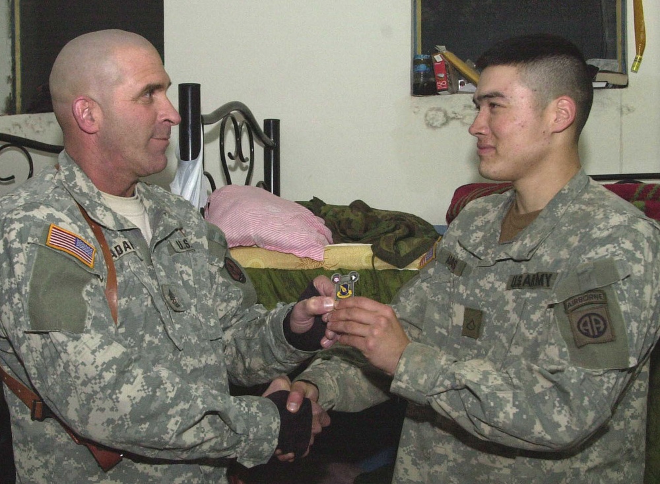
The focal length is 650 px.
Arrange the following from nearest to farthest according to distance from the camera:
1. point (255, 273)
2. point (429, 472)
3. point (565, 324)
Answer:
1. point (565, 324)
2. point (429, 472)
3. point (255, 273)

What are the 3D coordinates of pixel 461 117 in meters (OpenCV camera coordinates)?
(0.73, -0.69, 3.57)

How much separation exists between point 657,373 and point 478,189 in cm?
114

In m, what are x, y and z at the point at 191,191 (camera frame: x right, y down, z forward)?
(-0.58, -0.21, 2.72)

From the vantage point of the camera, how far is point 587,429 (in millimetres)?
1232

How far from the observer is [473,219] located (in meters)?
1.78

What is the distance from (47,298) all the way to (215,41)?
3.11 meters

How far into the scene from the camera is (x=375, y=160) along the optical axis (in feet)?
12.3

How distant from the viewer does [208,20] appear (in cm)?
401

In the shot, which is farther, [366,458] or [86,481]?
[366,458]

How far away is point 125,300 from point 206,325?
0.23 meters

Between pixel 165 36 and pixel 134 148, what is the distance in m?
2.89

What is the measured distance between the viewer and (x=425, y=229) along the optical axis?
2.88 meters

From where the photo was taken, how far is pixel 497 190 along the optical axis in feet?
8.82

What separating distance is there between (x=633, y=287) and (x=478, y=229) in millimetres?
514

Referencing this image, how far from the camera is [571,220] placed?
57.5 inches

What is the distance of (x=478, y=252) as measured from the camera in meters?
1.65

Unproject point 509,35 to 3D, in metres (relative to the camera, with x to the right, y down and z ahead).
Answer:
(0.99, -1.14, 3.56)

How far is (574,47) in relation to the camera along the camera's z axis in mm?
1649

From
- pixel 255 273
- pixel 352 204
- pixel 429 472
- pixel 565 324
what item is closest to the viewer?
pixel 565 324

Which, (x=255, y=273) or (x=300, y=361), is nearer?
(x=300, y=361)

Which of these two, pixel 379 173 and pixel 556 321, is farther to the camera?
pixel 379 173

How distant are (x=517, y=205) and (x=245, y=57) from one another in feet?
8.87
